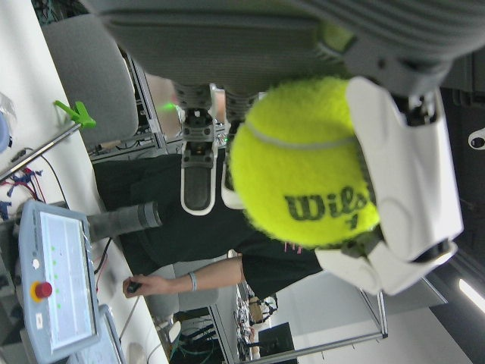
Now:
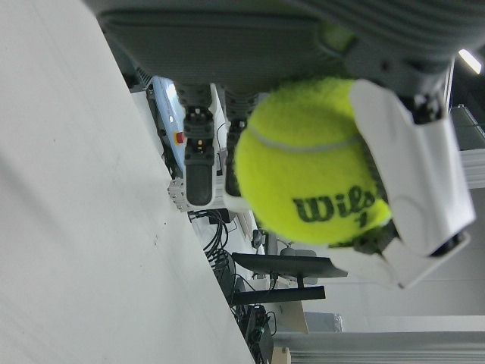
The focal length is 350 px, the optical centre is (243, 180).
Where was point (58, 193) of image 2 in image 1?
out of view
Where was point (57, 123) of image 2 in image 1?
out of view
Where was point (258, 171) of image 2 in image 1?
moved
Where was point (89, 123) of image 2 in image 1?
out of view
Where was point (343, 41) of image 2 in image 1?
on the gripper
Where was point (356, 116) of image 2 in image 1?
moved
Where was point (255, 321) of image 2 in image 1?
out of view
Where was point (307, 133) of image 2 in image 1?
moved
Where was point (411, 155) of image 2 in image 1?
moved
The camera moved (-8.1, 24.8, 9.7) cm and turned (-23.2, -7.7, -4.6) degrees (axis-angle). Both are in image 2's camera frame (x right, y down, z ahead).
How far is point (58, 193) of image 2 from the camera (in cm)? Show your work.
Same point in image 1: out of view, so can't triangulate
Estimated depth ~ 42.1 cm
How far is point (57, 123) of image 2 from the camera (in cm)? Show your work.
Same point in image 1: out of view, so can't triangulate
Estimated depth ~ 42.9 cm
